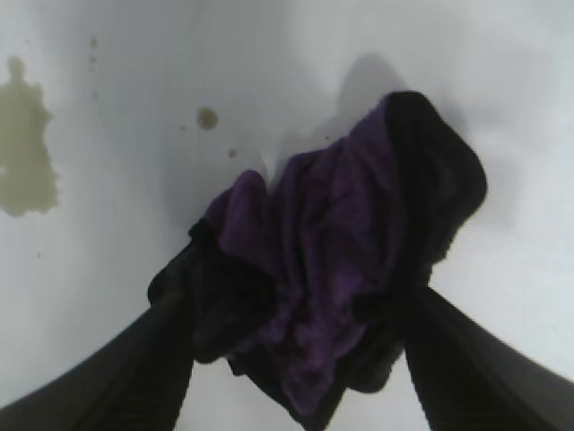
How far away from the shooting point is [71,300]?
230 millimetres

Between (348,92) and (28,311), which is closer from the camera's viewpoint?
(348,92)

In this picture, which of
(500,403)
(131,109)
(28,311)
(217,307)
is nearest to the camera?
(500,403)

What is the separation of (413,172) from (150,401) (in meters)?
0.09

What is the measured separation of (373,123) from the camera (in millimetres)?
138

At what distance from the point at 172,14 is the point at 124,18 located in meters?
0.02

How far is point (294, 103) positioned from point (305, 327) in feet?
0.26

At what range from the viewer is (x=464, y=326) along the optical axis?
0.10m

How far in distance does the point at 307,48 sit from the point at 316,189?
4.9cm

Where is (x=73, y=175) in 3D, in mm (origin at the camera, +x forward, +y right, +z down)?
(208, -97, -13)

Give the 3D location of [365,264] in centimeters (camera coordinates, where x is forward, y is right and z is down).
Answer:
(15.0, 2.5, 1.9)

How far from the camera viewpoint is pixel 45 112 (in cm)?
20.2

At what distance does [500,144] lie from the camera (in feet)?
0.49

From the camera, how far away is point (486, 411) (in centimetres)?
7.8

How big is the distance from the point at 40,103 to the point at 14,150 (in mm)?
29

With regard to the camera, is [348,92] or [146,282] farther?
[146,282]

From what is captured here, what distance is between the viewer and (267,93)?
0.556ft

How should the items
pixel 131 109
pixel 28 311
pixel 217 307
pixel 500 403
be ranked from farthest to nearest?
pixel 28 311 → pixel 131 109 → pixel 217 307 → pixel 500 403

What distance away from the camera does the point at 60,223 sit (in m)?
0.22

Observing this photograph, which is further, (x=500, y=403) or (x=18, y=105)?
(x=18, y=105)

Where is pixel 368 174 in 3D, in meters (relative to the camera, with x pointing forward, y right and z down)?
(0.145, 0.025, -0.010)

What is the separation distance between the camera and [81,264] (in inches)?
8.72
